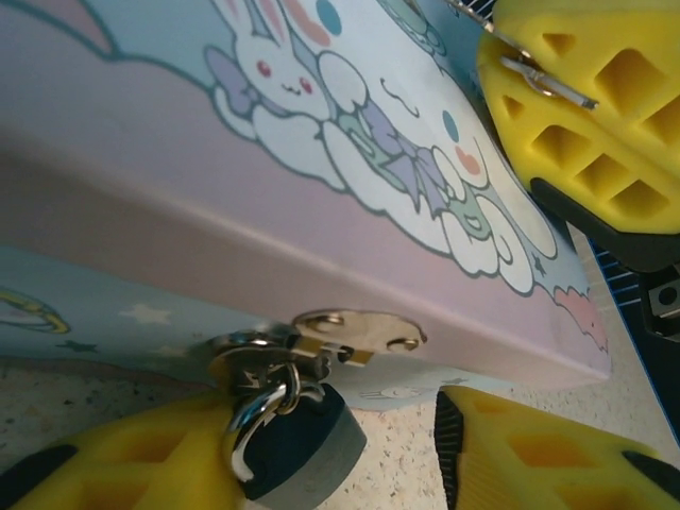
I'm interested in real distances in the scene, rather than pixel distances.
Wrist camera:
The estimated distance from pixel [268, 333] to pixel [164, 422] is 2.4 centimeters.
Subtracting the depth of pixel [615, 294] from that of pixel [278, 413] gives -49.0 centimeters.
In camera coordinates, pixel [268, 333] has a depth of 7.3 centimeters.
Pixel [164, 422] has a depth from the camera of 7.2 centimeters.
